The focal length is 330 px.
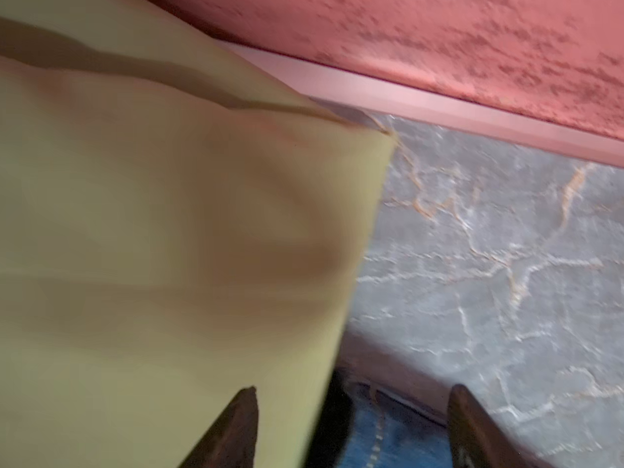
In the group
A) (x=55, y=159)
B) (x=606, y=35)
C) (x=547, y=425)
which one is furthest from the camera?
(x=547, y=425)

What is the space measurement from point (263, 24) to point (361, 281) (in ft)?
0.447

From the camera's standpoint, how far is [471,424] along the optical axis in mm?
76

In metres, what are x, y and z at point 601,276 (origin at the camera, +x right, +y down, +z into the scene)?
(0.186, 0.026, 0.196)

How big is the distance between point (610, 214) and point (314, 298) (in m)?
0.213

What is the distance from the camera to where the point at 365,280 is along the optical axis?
0.565 ft

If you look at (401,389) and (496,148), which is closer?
(401,389)

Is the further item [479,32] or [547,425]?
[547,425]

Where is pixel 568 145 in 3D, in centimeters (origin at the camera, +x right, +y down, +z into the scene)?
(17.4, -5.6, 20.4)

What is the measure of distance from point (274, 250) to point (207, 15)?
0.126 meters

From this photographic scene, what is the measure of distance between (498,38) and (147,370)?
20.8 centimetres

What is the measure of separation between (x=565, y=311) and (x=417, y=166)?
0.405 feet

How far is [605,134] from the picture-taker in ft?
0.746

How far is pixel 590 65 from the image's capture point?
0.531 feet

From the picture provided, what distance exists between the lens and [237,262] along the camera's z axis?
135 mm

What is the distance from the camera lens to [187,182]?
0.129 m

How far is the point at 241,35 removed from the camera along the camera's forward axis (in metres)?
0.187

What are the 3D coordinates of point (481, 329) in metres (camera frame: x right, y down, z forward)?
(0.095, 0.050, 0.179)

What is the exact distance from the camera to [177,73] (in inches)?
5.64

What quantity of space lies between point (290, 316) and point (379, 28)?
0.140 metres

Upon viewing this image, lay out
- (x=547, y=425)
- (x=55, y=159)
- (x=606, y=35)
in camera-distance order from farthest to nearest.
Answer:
(x=547, y=425)
(x=606, y=35)
(x=55, y=159)

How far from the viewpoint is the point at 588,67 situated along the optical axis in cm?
16.4
